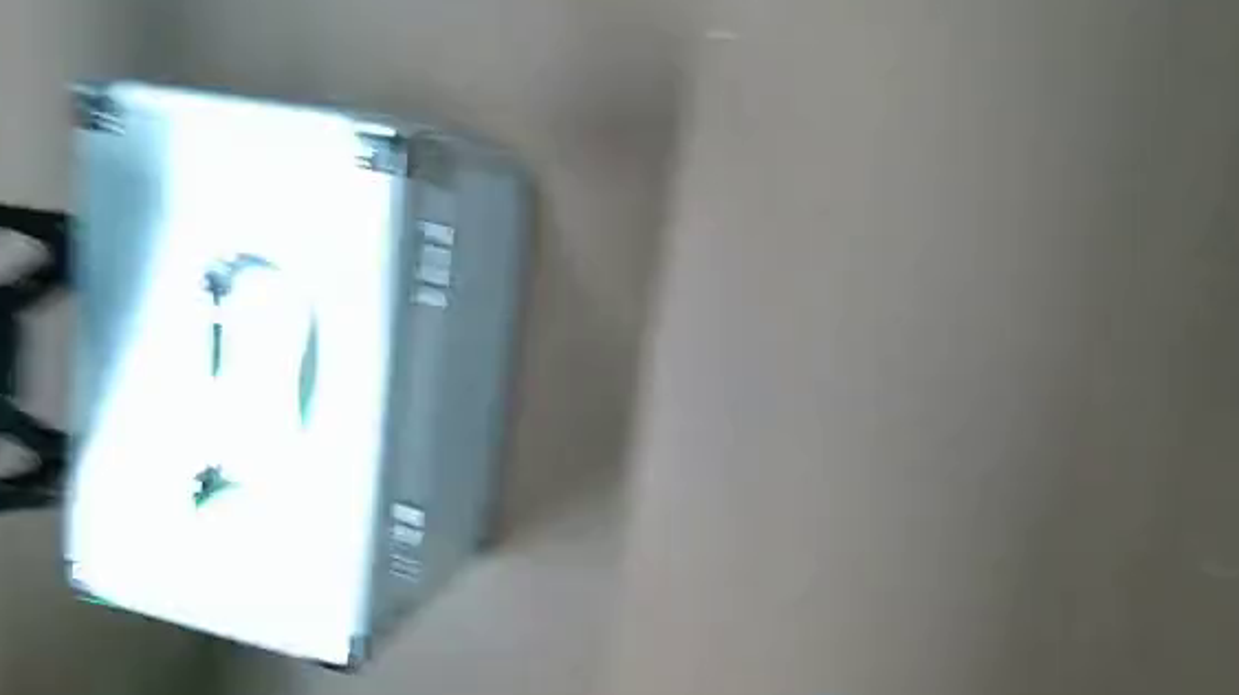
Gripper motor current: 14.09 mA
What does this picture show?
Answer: A blurry view of a boxy metallic-looking case with a glaring bright face against a plain beige-grey background, with black gripper parts at the left edge.
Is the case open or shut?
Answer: Shut
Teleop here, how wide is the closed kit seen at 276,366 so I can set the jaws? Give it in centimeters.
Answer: 22.4 centimeters
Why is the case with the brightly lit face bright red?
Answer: It isn't red; the case looks silver-grey, with a face washed out to white.
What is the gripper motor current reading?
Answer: The gripper motor current is 14.09 mA.
